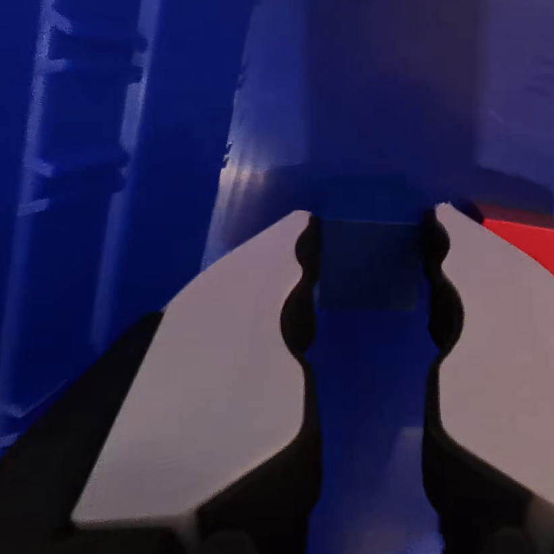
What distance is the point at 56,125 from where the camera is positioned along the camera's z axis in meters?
0.10

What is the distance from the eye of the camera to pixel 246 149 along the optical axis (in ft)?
0.54

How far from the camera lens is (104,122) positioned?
10.9 centimetres

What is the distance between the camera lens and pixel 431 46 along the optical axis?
0.14 m

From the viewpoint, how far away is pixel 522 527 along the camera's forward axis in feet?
0.21

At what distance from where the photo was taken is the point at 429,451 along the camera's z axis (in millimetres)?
72
